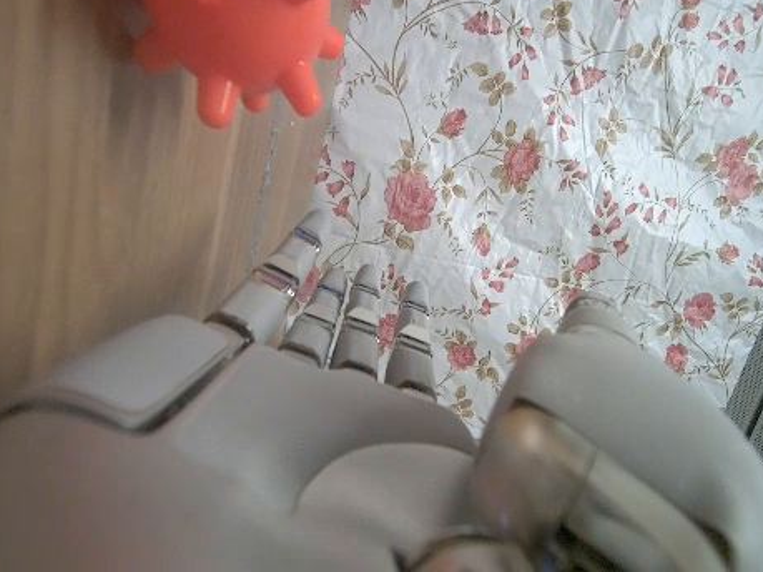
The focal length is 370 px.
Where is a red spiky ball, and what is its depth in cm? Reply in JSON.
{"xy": [238, 35], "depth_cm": 9.3}
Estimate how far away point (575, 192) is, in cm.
57.8
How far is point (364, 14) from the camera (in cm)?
50.0
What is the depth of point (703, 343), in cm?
65.9
